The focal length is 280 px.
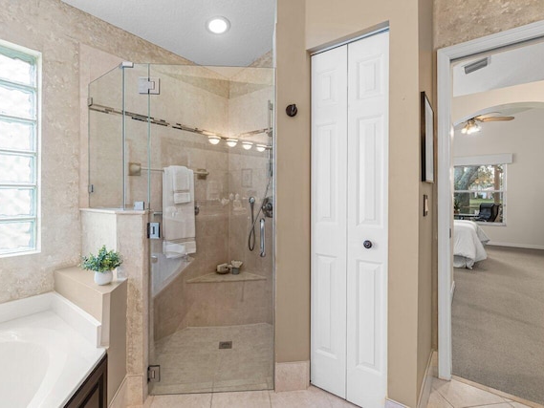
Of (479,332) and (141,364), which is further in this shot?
(479,332)

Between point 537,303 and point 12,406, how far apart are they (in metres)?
4.89

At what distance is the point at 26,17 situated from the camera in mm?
1939

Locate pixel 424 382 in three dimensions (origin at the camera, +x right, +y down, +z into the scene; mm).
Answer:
(957, 1119, 1739)

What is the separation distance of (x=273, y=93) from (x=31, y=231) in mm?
2061

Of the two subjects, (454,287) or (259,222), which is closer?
(259,222)

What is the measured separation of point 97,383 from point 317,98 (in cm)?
209

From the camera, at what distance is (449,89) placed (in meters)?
1.97

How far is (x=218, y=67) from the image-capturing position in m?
2.20

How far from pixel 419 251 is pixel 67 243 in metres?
2.51

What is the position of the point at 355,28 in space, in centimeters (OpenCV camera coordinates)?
(50, -106, 167)

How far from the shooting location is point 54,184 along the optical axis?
6.88 feet

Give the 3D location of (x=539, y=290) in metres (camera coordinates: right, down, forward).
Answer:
(3.58, 1.16, 3.74)

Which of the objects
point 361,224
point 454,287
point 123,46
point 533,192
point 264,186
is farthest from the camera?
point 533,192

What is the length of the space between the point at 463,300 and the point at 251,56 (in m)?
3.79

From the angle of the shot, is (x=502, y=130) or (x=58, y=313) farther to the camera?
(x=502, y=130)

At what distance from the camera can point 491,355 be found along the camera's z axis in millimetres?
2276

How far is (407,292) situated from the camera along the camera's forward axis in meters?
1.55

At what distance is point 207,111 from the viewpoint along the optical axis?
7.10 feet

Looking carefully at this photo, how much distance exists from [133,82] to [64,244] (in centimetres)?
136

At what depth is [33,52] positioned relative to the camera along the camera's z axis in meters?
2.00

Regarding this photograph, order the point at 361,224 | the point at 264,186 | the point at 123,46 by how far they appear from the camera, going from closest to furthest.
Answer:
the point at 361,224 < the point at 264,186 < the point at 123,46

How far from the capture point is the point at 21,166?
200cm
